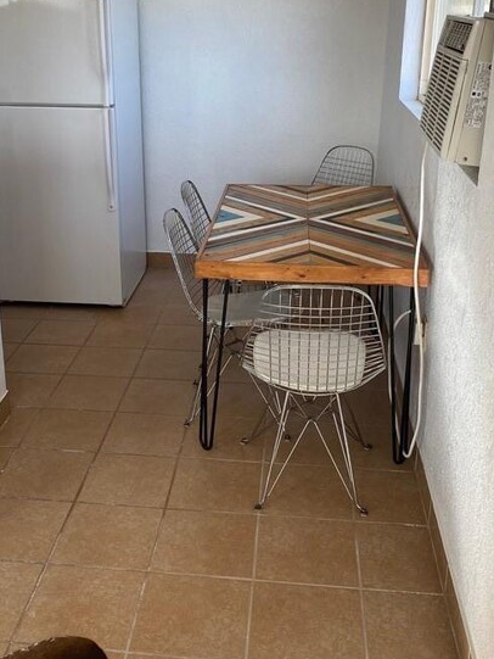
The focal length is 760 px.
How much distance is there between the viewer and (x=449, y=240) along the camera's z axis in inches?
91.2

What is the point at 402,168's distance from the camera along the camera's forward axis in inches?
134

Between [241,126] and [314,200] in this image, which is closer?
[314,200]

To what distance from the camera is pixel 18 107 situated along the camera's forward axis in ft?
12.7

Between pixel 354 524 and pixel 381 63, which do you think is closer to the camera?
pixel 354 524

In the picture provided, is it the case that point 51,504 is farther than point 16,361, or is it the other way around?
point 16,361

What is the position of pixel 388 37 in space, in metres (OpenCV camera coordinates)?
(0.80, -1.64, 4.23)

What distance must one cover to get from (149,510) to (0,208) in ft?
7.31

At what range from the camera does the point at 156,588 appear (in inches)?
88.5

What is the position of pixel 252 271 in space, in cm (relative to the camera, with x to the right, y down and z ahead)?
(2, -20, 254)

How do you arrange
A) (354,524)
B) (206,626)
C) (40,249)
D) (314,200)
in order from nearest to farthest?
1. (206,626)
2. (354,524)
3. (314,200)
4. (40,249)

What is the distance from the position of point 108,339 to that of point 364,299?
1.74m

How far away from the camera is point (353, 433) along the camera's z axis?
10.1 feet

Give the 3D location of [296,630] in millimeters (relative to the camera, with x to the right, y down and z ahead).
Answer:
(130, 812, 2128)

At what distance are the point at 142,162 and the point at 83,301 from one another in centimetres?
102

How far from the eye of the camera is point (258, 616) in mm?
2167

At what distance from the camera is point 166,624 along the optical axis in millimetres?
2126

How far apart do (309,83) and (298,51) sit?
20 centimetres

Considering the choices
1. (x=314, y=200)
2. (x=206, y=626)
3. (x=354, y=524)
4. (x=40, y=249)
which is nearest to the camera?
(x=206, y=626)

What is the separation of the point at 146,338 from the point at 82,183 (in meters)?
0.92

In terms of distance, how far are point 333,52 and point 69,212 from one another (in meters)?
1.83

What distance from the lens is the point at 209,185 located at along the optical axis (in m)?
4.79

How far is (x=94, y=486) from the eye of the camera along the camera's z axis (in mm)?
2707
